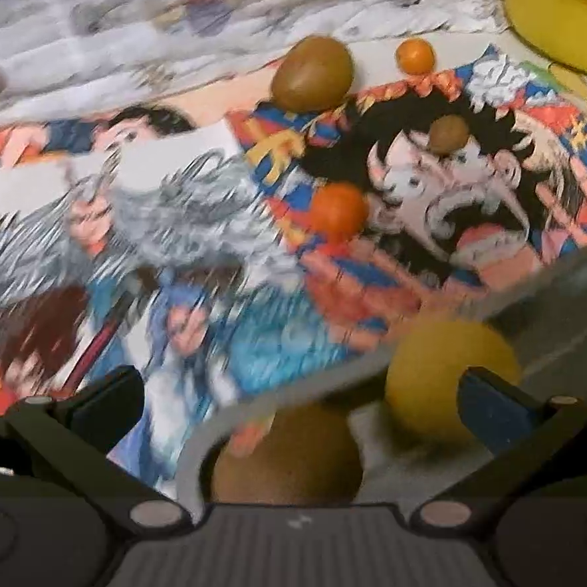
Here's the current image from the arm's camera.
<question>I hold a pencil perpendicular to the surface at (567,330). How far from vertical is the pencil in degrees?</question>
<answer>2 deg</answer>
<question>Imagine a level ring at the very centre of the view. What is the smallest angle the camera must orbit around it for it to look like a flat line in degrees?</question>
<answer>59 deg</answer>
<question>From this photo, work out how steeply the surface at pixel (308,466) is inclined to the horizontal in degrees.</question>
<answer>18 deg</answer>
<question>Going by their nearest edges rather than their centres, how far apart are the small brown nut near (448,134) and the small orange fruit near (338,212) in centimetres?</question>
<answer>8.3 cm</answer>
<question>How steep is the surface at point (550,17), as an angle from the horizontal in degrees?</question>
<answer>70 deg</answer>
